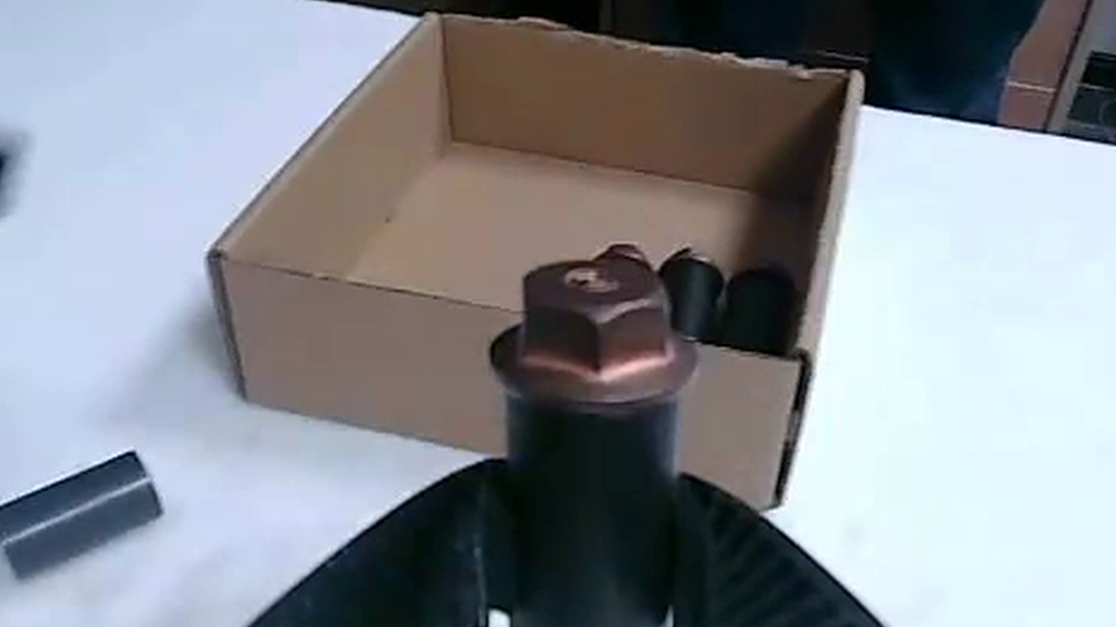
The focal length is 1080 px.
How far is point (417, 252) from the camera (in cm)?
35.6
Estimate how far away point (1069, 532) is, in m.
0.28
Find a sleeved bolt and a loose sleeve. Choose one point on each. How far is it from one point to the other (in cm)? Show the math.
Sleeved bolt: at (590, 458), depth ≈ 11.5 cm
Loose sleeve: at (77, 510), depth ≈ 24.8 cm
Gap across the image ≈ 12.4 cm
Depth gap = 24.8 - 11.5 = 13.3 cm
Distance = sqrt(gap across the image^2 + depth gap^2) = sqrt(12.4^2 + 13.3^2) = 18.2 cm
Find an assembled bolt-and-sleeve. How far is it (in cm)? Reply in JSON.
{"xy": [599, 338], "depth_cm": 11.2}
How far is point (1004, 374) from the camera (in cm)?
32.9
